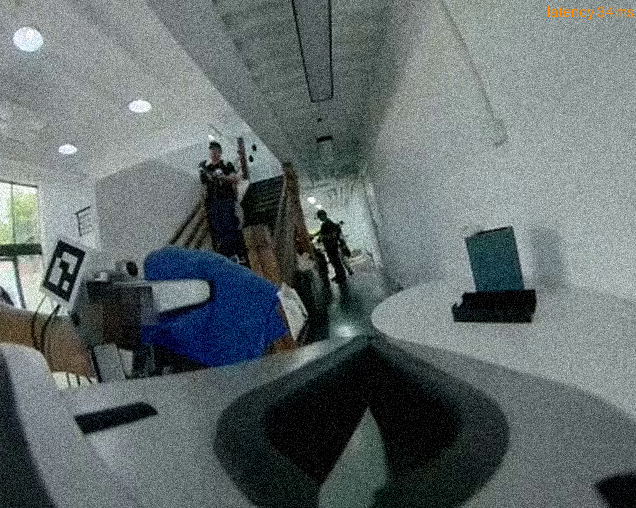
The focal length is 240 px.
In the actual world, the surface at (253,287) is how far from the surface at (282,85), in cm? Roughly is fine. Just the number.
239
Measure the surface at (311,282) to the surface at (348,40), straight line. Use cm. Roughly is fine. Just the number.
260
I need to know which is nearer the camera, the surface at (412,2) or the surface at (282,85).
surface at (412,2)
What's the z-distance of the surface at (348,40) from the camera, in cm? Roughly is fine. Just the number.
146
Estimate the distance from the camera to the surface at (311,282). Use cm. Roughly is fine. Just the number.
309
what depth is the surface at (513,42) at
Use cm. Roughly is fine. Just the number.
41
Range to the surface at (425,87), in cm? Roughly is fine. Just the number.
107
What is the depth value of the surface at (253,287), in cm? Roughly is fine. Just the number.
26
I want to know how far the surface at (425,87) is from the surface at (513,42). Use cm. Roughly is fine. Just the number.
73
